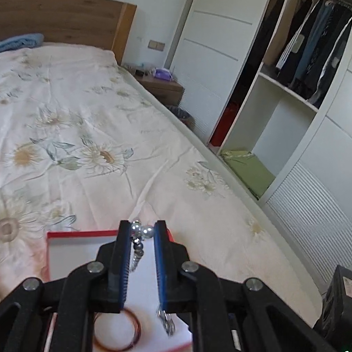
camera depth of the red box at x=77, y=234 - 11.0 inches.
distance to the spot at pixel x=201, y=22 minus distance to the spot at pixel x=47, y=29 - 15.7 inches.
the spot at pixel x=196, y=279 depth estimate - 2.8 inches.
